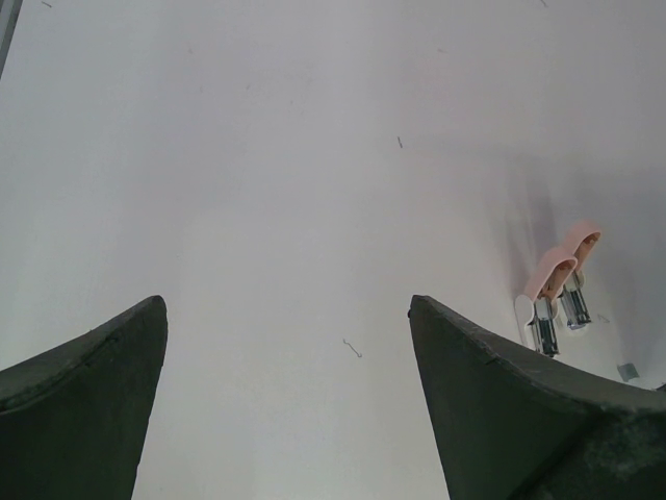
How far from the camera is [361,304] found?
41.0cm

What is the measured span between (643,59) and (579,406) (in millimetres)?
643

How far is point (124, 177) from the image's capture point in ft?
1.317

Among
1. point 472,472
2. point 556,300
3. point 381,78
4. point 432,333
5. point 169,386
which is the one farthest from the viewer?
point 381,78

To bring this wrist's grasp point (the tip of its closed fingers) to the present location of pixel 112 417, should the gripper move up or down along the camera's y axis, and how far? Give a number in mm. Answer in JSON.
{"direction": "down", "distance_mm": 20}

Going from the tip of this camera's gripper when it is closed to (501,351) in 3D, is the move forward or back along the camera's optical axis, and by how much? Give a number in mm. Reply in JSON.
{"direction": "back", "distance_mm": 50}

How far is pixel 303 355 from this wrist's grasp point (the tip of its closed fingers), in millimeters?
250

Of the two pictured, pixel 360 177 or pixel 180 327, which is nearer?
pixel 180 327

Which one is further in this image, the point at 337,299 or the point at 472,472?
the point at 337,299

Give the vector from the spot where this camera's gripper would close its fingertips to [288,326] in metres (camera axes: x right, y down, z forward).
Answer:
(-0.025, 0.049, 0.244)

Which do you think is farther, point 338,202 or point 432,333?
point 338,202

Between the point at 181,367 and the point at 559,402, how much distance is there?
1.131ft

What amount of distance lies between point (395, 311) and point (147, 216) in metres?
0.242

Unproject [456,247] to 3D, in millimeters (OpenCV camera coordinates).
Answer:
(118, -2, 445)

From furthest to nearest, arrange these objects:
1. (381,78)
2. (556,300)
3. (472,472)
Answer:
(381,78)
(556,300)
(472,472)

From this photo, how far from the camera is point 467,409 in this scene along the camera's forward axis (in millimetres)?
104

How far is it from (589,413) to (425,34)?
52.5 cm

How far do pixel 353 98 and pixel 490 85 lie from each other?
15.8 centimetres

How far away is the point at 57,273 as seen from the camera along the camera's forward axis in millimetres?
366

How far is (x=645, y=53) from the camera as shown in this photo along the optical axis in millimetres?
564

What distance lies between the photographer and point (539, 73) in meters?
0.526

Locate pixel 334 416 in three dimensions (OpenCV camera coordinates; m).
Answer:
(0.001, 0.140, 0.379)

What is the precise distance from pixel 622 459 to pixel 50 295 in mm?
410

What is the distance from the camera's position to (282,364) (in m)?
0.382

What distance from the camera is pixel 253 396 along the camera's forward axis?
0.370 m

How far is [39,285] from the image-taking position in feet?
1.183

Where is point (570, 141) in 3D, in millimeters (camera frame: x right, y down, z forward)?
(255, -117, 506)
